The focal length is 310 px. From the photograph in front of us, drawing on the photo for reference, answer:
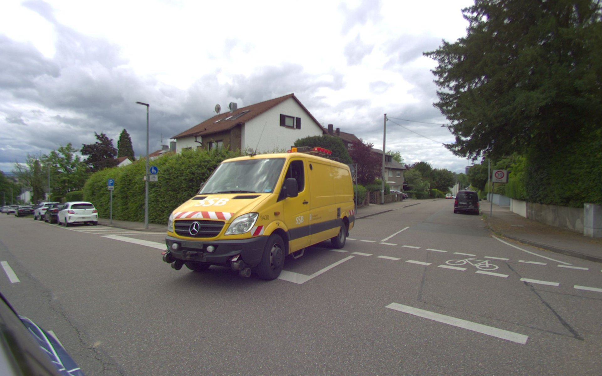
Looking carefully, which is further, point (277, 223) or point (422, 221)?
point (422, 221)

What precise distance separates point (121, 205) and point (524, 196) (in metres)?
27.0

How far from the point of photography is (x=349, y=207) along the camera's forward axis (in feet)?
29.1

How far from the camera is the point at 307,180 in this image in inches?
257

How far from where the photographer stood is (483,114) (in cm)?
1167

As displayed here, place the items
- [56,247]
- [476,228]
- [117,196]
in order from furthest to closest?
[117,196] → [476,228] → [56,247]

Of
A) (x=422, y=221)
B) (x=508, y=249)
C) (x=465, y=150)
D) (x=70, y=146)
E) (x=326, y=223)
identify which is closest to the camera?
(x=326, y=223)

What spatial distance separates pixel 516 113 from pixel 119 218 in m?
24.1

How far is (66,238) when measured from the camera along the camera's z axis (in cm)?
1316

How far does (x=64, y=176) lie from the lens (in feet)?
154

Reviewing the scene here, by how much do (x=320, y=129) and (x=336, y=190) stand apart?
23217 millimetres

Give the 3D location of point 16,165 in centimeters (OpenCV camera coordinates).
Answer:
(-3325, -243, 3723)

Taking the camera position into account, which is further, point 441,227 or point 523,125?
point 441,227

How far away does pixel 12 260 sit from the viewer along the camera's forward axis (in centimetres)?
812

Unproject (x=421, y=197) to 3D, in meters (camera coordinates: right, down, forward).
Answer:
(23.84, 1.93, 59.47)

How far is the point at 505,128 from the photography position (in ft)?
45.1

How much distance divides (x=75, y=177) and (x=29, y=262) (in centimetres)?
4918

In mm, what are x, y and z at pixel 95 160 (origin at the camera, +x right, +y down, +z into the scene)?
(-35808, -4614, 55799)

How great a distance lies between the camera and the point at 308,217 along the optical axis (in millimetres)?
6414

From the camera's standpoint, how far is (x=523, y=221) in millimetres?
18420

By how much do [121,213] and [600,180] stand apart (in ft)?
83.8

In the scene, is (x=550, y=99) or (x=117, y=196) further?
(x=117, y=196)

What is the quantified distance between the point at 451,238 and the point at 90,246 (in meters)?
12.5
